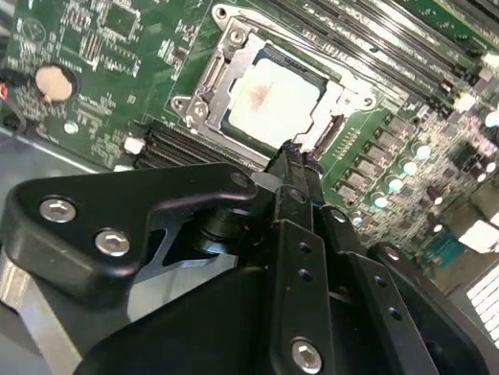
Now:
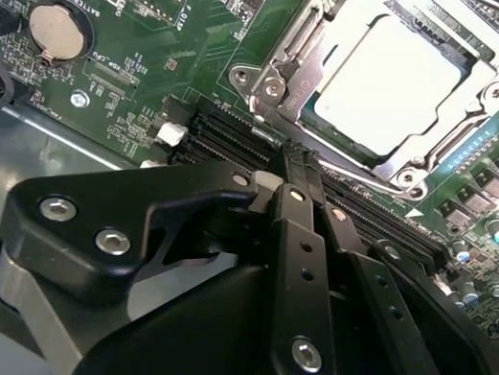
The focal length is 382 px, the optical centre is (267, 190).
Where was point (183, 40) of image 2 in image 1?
[138, 83]
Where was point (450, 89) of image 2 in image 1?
[316, 101]
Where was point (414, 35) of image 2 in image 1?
[283, 68]
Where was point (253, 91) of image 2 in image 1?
[187, 113]
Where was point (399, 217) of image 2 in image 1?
hidden
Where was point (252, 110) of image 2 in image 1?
[188, 126]
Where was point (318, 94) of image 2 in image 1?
[229, 111]
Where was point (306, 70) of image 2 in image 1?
[219, 96]
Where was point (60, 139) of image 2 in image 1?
[58, 157]
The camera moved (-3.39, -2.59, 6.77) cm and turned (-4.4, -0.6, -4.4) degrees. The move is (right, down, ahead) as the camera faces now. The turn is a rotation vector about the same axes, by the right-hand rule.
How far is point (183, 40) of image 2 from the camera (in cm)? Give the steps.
Same point in image 1: (138, 83)
Lens distortion: small
With the camera's turn undone = (138, 83) rotated by (4.4, 0.6, 4.4) degrees = (149, 41)
Parallax in x = 149 - 183 = -34 px
Pixels from centre = 149 - 267 = -118 px
Depth = (focal length * move right - pixels from centre * move ahead) / parallax = (382 * (-3.39) - (-118) * 6.77) / (-34) = (-1294.98 - (-798.86)) / (-34) = -496.12 / (-34) = 14.6 cm
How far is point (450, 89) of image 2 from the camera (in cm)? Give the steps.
Same point in image 1: (316, 101)
Lens distortion: small
With the camera's turn undone = (316, 101) rotated by (4.4, 0.6, 4.4) degrees = (329, 74)
Parallax in x = 329 - 450 = -121 px
Pixels from centre = 329 - 267 = 62 px
Depth = (focal length * move right - pixels from centre * move ahead) / parallax = (382 * (-3.39) - 62 * 6.77) / (-121) = (-1294.98 - 419.74) / (-121) = -1714.72 / (-121) = 14.2 cm
